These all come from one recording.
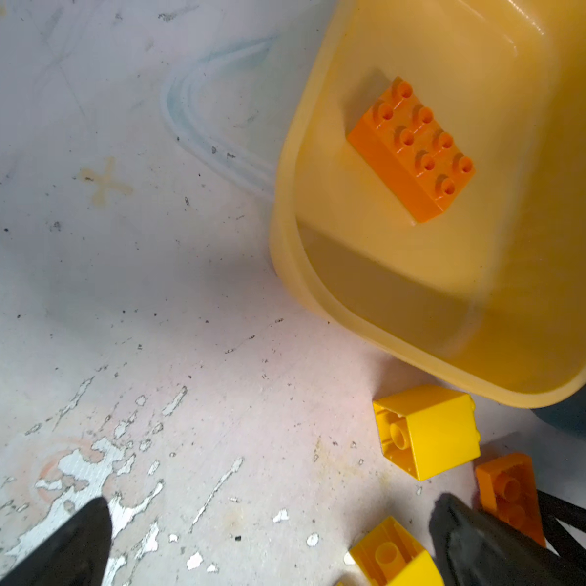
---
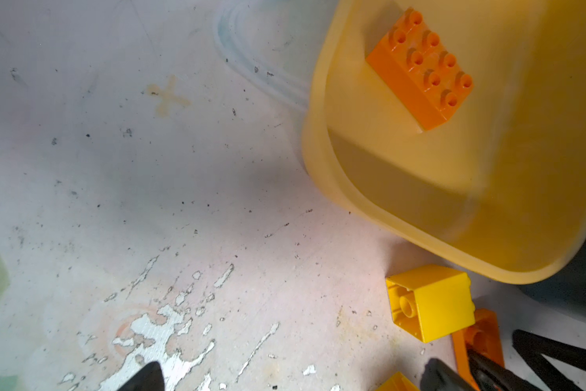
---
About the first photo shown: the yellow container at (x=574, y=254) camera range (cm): 17
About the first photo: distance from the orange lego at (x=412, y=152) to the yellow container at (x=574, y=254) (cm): 10
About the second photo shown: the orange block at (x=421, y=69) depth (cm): 17
